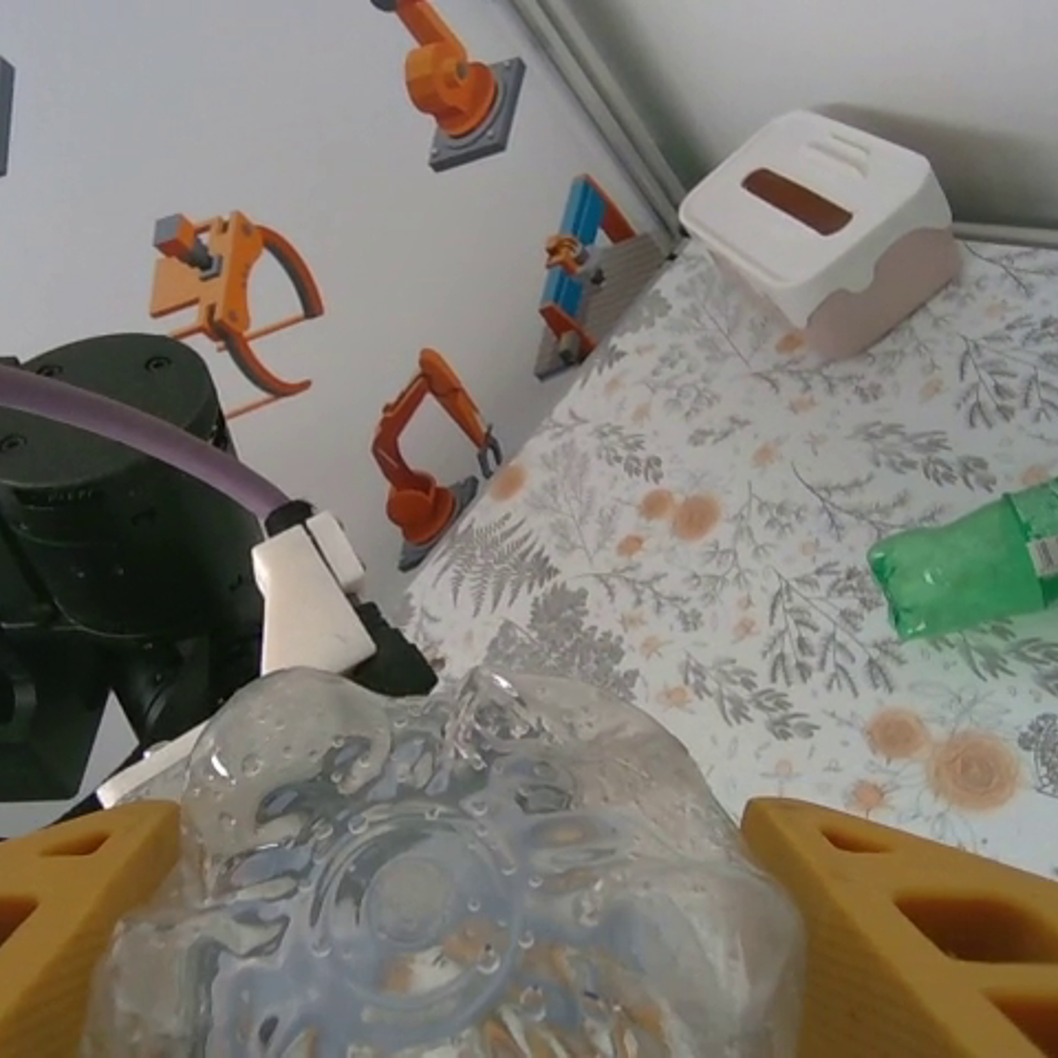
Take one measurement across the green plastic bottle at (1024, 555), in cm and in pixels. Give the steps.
Actual size ~ 5.9 cm
Edges: (1006, 494), (1041, 608)
Size in pixels = sqrt((1041 - 1006)**2 + (608 - 494)**2) = 119 px
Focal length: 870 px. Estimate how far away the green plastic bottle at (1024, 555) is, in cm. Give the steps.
Depth = focal length * actual size / size in pixels = 870 * 5.9 / 119 = 43.1 cm
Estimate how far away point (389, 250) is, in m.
0.785
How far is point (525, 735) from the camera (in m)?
0.087
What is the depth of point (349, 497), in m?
0.862
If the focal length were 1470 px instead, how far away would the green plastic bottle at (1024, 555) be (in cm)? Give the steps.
Depth = focal length * actual size / size in pixels = 1470 * 5.9 / 119 = 72.9 cm
